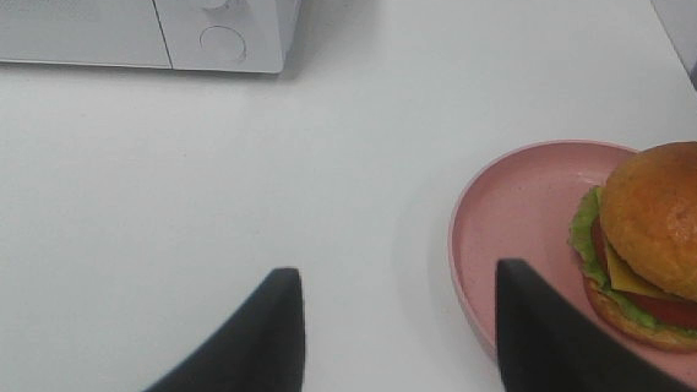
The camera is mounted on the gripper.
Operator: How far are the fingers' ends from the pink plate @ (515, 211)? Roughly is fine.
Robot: 326 millimeters.
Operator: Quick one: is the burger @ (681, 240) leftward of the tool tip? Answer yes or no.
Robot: No.
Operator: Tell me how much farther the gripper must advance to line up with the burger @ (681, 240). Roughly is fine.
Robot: 177 millimeters.
